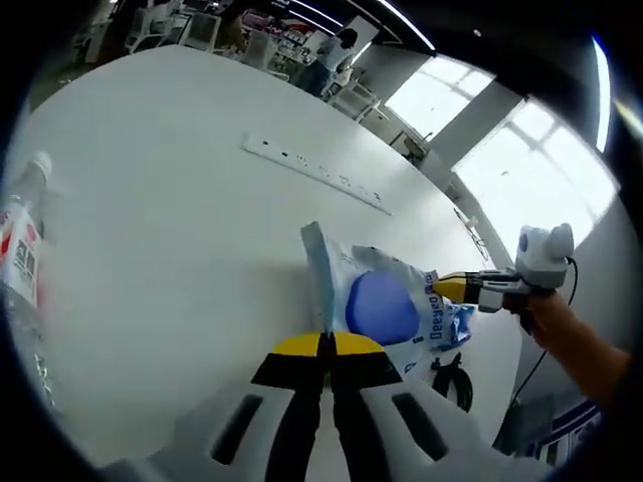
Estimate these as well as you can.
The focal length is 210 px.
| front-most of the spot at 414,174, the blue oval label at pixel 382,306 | the blue oval label at pixel 382,306 |
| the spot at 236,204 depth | 181 mm |
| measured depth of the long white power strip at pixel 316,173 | 306 mm |
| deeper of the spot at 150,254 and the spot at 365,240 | the spot at 365,240 |
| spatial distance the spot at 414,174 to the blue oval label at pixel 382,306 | 855 mm |
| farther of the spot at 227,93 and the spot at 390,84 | the spot at 390,84 |
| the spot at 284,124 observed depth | 354 mm |
